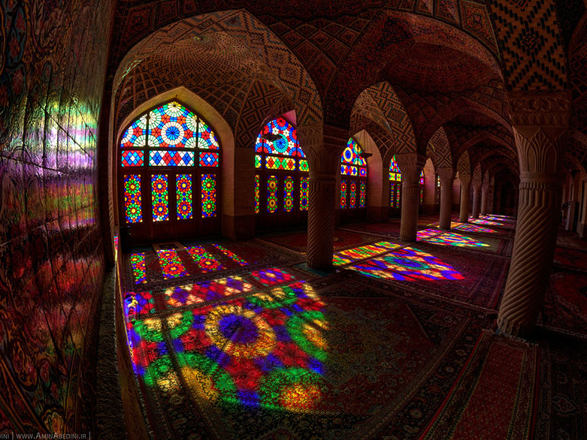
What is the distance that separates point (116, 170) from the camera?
6.69 metres

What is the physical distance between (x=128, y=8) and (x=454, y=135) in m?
9.68

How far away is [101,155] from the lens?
2761 mm

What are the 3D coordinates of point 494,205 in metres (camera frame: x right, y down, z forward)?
(15.99, -1.16, 24.19)

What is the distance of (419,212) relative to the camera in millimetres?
17017

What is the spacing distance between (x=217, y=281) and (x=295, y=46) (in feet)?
12.7

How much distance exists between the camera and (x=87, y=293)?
1312mm

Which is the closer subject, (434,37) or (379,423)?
(379,423)

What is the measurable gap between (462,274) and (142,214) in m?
7.19

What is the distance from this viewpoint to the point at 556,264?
20.1ft

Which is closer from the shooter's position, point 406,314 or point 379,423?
point 379,423

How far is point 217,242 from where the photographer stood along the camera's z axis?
7.65m

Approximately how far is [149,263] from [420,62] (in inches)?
265

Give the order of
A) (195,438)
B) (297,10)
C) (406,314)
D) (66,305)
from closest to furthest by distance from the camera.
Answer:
(66,305), (195,438), (406,314), (297,10)

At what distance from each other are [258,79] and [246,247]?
3999 mm

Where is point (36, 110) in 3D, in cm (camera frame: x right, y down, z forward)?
(-62, -27, 70)

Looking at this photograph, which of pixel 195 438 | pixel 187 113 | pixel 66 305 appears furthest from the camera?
pixel 187 113

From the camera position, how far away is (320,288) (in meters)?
4.34

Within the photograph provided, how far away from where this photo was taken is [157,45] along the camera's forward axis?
421 centimetres

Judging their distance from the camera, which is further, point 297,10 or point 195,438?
point 297,10

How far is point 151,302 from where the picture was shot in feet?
11.9

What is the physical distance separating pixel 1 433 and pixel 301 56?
5.30 m

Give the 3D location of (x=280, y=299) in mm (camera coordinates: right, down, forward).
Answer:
(-173, 1040, 3905)
